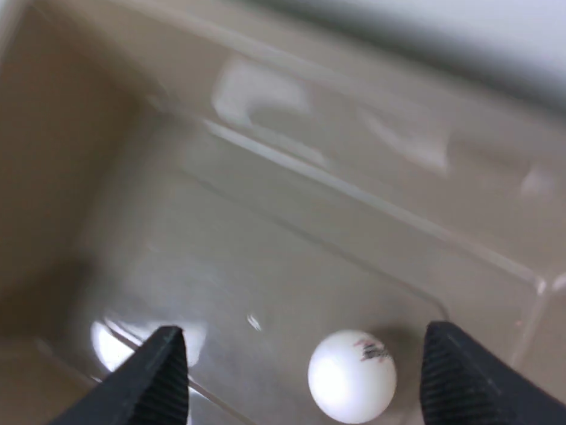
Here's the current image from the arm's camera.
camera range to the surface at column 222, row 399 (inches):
11.4
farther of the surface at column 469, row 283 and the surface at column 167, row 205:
surface at column 167, row 205
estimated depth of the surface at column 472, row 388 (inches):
3.5
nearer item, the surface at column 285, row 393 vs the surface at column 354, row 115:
surface at column 354, row 115
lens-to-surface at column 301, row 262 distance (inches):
11.2
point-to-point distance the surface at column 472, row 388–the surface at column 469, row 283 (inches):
7.1
